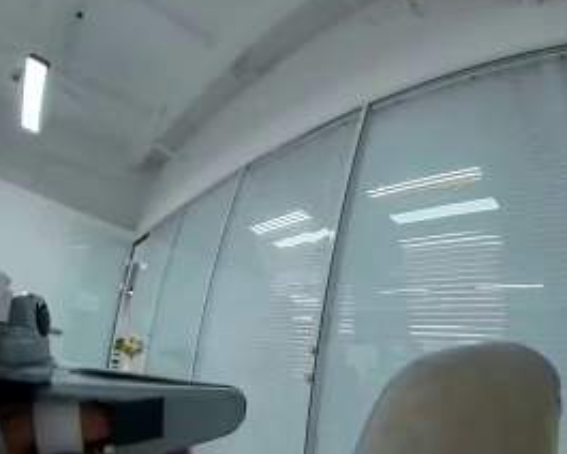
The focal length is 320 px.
Question: From the camera's point of view, is point 548,157 more than 2 meters away?
Answer: no

Question: Let me check the distance from point 313,213 to point 240,138.
Answer: approx. 1.41 meters

Question: Quick one: depth of point 313,213?
Answer: approx. 1.53 meters

